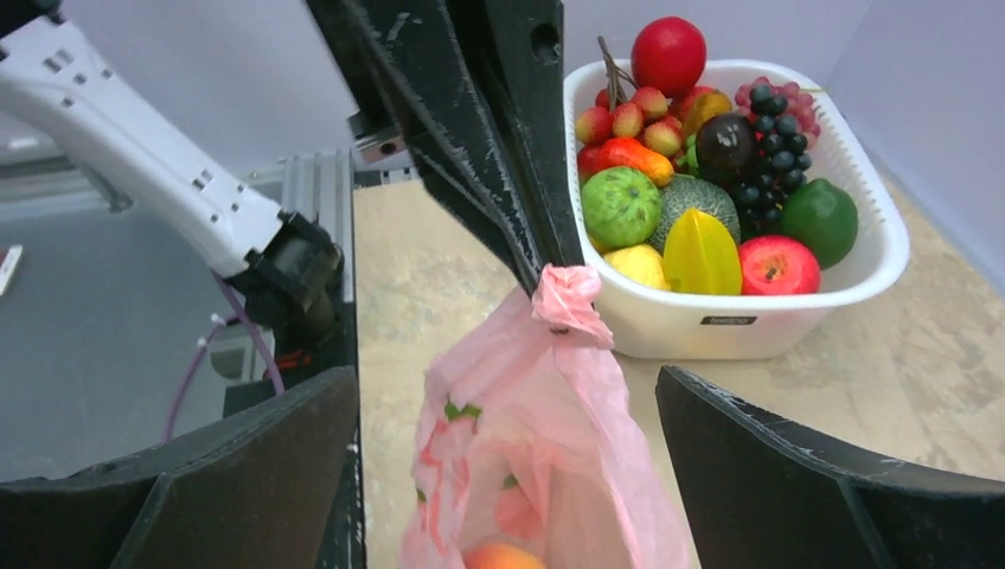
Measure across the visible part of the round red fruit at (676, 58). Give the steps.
True size ≈ 7.8 cm
Edges: (636, 41), (703, 70)
Apparent size = √((703 − 636)² + (70 − 41)²) = 73 px
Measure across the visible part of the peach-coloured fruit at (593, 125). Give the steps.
True size ≈ 3.9 cm
Edges: (593, 107), (593, 145)
Apparent size = 145 − 107 = 38 px
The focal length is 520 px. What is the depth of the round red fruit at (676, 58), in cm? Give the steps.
Distance from the camera = focal length × true size ÷ apparent size = 520 × 7.8 ÷ 73 = 55.6 cm
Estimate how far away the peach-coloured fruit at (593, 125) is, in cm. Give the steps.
Distance from the camera = focal length × true size ÷ apparent size = 520 × 3.9 ÷ 38 = 53.4 cm
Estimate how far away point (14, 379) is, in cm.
51.8
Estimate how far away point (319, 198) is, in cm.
67.0
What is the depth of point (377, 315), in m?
0.565
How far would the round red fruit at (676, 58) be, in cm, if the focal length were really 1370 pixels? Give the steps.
Distance from the camera = focal length × true size ÷ apparent size = 1370 × 7.8 ÷ 73 = 146.4 cm
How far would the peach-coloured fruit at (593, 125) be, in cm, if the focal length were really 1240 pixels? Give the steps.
Distance from the camera = focal length × true size ÷ apparent size = 1240 × 3.9 ÷ 38 = 127.3 cm
